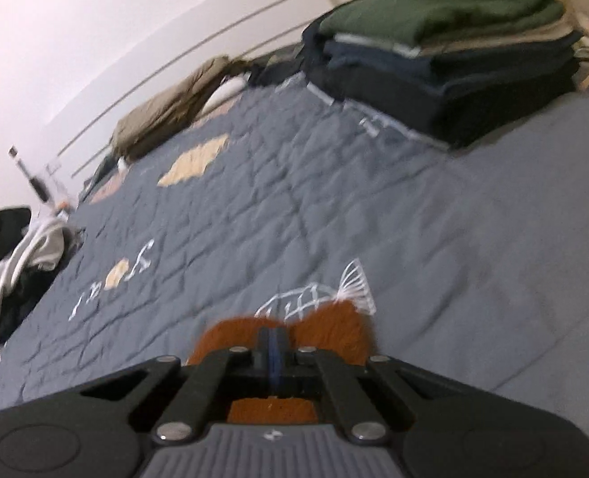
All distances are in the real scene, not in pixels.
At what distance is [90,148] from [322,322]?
1895mm

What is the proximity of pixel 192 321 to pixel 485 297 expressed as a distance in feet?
0.82

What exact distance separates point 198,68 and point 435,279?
1449 millimetres

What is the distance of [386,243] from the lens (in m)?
0.25

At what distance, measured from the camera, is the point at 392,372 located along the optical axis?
8.0 centimetres

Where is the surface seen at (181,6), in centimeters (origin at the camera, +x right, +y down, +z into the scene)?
(-53.6, -116.9, 128.9)

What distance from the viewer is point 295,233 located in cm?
31.9

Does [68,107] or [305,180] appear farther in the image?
[68,107]

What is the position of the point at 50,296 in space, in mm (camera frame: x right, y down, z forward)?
(-595, 134, 645)

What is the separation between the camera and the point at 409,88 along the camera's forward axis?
0.29 meters

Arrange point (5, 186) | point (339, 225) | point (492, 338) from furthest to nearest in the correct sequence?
point (5, 186), point (339, 225), point (492, 338)

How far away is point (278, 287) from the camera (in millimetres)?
271

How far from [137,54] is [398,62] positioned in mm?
1587

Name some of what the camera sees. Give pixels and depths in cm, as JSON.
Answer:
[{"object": "brown garment", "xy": [334, 322], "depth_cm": 19.8}]

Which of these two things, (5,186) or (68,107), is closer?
(68,107)

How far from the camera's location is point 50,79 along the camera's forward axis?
1352mm

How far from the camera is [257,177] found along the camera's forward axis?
47.9 cm

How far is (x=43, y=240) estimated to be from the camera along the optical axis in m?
0.70
